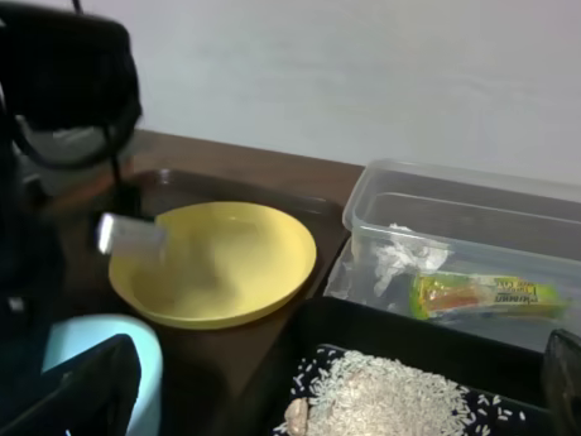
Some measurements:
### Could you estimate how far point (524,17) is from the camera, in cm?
45.6 cm

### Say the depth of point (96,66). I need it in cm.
22.6 cm

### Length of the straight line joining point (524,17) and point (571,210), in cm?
26.1 cm

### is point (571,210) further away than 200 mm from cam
yes

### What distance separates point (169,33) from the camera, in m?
0.652 m

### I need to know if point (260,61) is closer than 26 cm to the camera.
no

